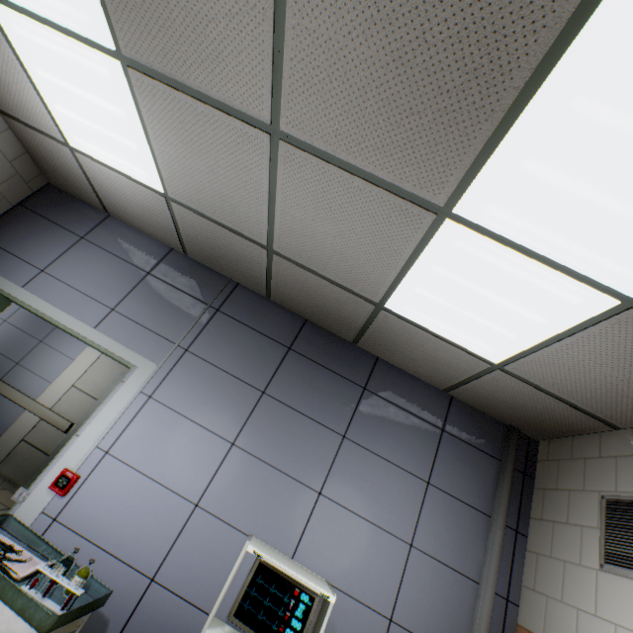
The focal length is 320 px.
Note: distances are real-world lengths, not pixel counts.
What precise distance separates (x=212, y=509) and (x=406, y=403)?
1.87 m

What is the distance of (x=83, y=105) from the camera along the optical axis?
2244 millimetres

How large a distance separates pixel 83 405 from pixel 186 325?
12.9 ft

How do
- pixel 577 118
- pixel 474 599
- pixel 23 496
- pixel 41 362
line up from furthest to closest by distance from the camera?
pixel 41 362, pixel 474 599, pixel 23 496, pixel 577 118

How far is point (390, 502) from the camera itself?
2.61 metres

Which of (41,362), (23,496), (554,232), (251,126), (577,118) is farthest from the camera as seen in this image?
(41,362)

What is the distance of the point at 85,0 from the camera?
5.29 feet

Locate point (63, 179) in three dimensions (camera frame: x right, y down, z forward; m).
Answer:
(-2.63, -1.43, 3.29)

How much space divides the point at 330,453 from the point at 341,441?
14 cm

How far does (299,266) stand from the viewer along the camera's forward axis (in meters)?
2.60

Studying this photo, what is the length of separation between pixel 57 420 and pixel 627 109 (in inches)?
282

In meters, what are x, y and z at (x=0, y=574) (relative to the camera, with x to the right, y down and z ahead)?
(-1.56, 1.27, 1.56)

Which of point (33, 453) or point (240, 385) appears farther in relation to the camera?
point (33, 453)

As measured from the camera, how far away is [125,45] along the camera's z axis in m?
1.71

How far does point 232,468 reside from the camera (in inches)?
100

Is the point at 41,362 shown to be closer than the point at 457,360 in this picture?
No

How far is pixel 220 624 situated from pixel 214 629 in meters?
0.10

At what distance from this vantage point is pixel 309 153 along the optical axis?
1.72 meters

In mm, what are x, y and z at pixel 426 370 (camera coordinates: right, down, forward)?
(1032, 504, 2961)

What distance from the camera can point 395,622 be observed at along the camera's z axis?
2.27 m

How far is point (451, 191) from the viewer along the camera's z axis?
1521 millimetres

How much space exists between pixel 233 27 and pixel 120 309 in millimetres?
2502
